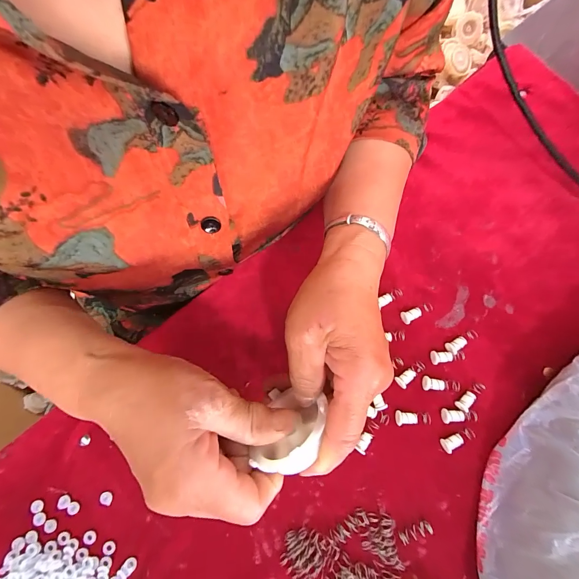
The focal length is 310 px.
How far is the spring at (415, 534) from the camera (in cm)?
24.3
